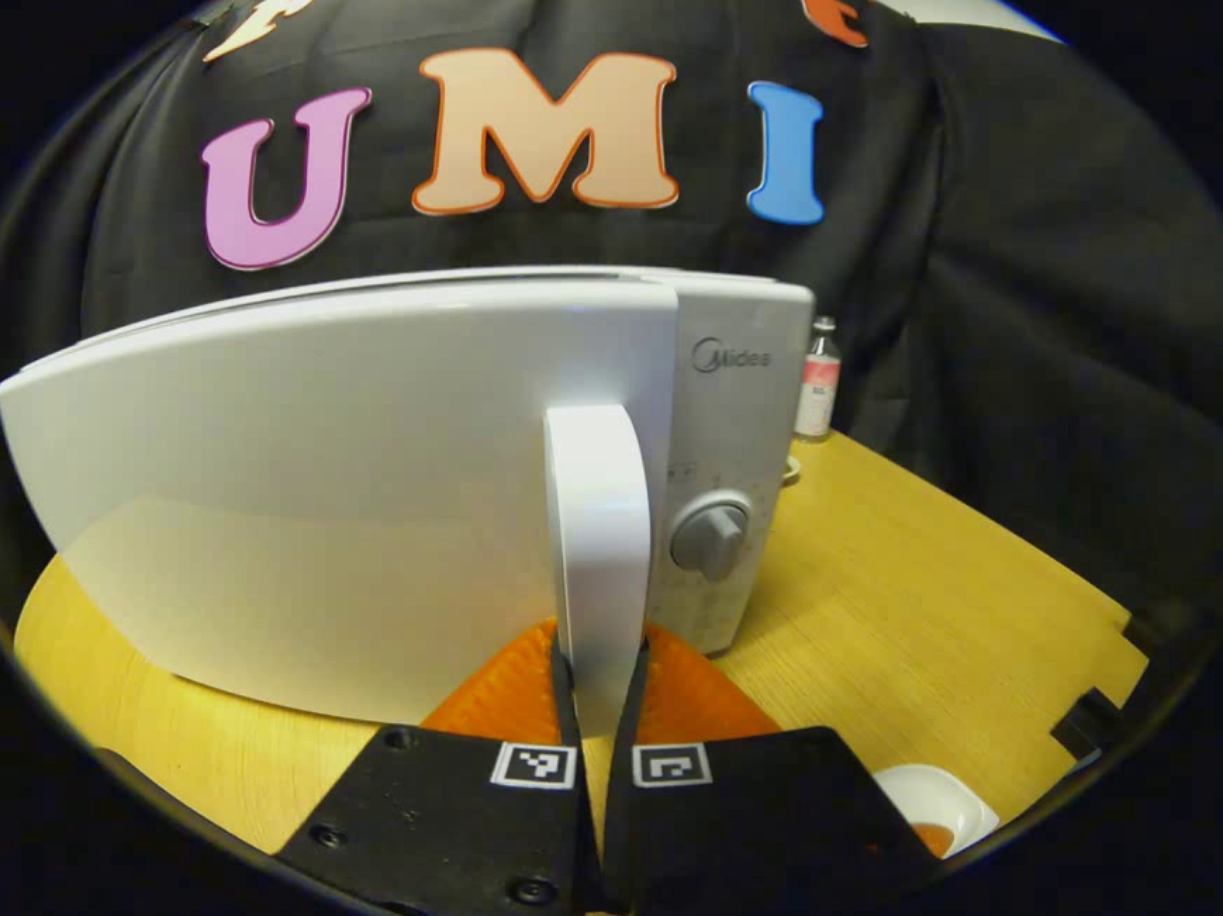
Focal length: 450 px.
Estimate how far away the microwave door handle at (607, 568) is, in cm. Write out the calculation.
Actual span: about 2.0 cm
Opposite edges: (560, 571), (650, 566)
Span in pixels = sqrt((650 - 560)^2 + (571 - 566)^2) = 90 px
Distance from the camera = focal length * actual span / span in pixels = 450 * 2.0 / 90 = 10.0 cm
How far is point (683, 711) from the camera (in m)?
0.086
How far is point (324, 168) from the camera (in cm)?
39.5
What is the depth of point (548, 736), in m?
0.076
